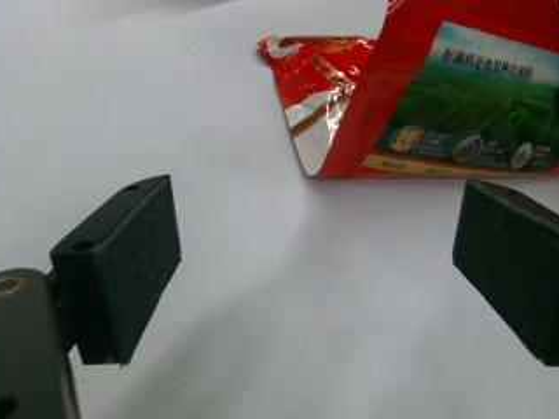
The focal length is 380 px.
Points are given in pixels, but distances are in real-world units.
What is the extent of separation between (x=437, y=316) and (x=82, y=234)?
0.137 m

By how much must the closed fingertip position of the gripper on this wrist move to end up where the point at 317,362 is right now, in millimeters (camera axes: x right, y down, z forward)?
(5, 60, 29)

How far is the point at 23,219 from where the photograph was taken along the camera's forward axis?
0.152 metres

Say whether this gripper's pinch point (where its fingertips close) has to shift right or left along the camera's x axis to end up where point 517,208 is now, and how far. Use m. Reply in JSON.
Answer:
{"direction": "right", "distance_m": 0.046}

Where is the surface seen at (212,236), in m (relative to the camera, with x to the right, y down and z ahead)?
(-0.028, 0.011, 0.161)

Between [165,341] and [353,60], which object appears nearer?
[165,341]

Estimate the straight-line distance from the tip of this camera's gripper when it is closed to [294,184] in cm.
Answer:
7.8

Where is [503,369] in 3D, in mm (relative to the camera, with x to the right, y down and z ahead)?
(89, 63, 146)

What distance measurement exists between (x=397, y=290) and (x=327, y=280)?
0.101 feet

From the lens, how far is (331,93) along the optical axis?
0.207 metres

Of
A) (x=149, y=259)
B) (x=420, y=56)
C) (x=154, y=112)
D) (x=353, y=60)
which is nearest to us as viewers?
(x=149, y=259)

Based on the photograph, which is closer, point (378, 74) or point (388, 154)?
point (378, 74)

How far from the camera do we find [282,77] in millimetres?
225

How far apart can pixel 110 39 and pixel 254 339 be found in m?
0.198

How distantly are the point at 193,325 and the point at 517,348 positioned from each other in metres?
0.131

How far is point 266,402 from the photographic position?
127 mm

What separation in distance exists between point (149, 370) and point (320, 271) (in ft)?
0.242

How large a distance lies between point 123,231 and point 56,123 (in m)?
0.138

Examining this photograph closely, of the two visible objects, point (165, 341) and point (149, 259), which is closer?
point (149, 259)

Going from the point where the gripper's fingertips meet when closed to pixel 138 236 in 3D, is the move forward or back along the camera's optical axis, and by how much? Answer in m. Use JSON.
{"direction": "back", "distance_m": 0.023}

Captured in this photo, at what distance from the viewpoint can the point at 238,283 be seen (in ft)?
0.492

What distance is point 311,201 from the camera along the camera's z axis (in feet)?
0.592

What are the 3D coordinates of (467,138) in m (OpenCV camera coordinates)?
(0.091, -0.034, 0.180)

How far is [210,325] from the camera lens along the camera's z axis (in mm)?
139

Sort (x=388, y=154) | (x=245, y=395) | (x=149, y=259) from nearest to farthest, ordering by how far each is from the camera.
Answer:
1. (x=149, y=259)
2. (x=245, y=395)
3. (x=388, y=154)

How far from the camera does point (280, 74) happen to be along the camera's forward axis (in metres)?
0.227

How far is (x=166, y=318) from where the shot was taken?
0.453 ft
